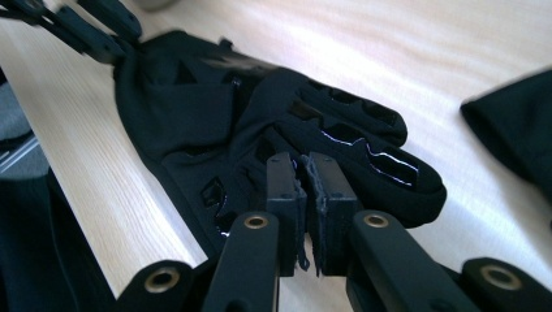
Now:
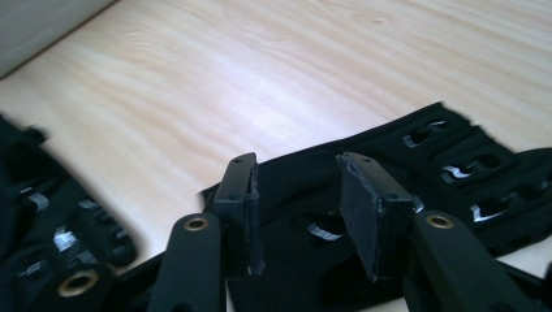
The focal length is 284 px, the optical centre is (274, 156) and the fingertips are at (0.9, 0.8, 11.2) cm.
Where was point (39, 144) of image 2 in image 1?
[232, 50]
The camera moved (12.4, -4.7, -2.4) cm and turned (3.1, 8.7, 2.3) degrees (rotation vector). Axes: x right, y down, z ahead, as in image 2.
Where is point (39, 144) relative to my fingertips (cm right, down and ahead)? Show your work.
Match in image 1: (232, 50)
Lens distortion: small
Corrected for the turn = (232, 50) rotated by (-3.1, -8.7, -2.3) degrees = (184, 66)
Disparity in x = 184 - 39 = 145 px
Pixels from centre = 184 - 274 = -90 px
Depth = (focal length * move right - pixels from centre * move ahead) / disparity = (284 * 12.4 - (-90) * (-2.4)) / 145 = (3521.6 - 216) / 145 = 3305.6 / 145 = 22.8 cm
Right of the camera ~ -19.1 cm
Down from the camera ~ -1.0 cm
Offset = (right, down, depth) - fingertips = (-19.1, -1.0, 22.8) - (0.9, 0.8, 11.2) = (-20.0, -1.8, 11.6) cm
Between the fingers? no
